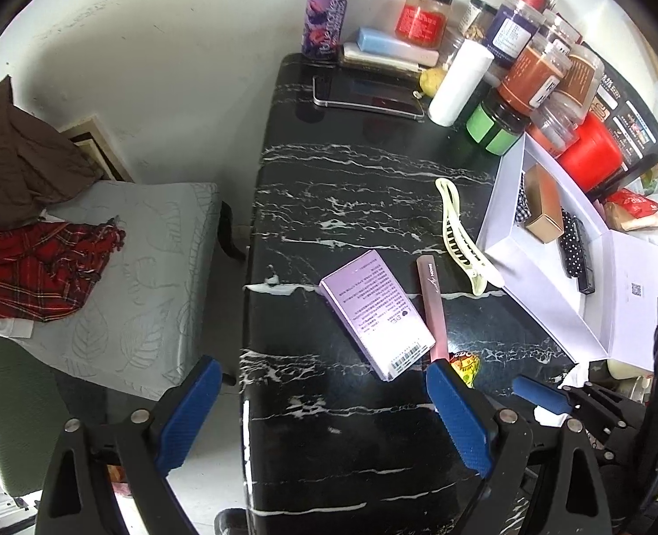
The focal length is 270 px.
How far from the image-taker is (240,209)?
2.591 ft

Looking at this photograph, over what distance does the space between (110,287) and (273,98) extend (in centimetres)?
48.4

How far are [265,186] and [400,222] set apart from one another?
12.7 centimetres

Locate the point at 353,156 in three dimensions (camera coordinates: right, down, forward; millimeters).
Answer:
(26, -113, 261)

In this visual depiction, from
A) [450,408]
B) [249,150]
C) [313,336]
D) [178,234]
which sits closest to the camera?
[450,408]

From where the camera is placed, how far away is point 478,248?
237 mm

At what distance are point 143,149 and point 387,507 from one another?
0.789m

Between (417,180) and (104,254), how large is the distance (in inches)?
24.12

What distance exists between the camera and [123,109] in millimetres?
376

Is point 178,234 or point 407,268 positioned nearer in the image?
point 407,268

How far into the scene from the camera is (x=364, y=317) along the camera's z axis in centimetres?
19.0

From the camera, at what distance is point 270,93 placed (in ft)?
1.386

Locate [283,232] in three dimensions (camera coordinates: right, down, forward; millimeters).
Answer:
(-37, -29, 221)

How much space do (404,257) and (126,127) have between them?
0.642 m

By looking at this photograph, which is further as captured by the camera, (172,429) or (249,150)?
(249,150)

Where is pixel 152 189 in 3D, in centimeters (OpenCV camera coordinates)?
(-41.2, -19.1, 51.8)

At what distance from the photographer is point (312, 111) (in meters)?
0.279

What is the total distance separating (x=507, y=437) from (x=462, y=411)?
0.069 feet

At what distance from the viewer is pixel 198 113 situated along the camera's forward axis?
17.48 inches

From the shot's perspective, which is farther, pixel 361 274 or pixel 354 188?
pixel 354 188

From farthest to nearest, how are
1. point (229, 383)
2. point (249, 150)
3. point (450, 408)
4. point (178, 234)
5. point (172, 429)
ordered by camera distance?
point (229, 383) > point (249, 150) > point (178, 234) > point (450, 408) > point (172, 429)

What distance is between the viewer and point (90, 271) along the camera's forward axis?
417 millimetres

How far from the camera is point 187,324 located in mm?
451
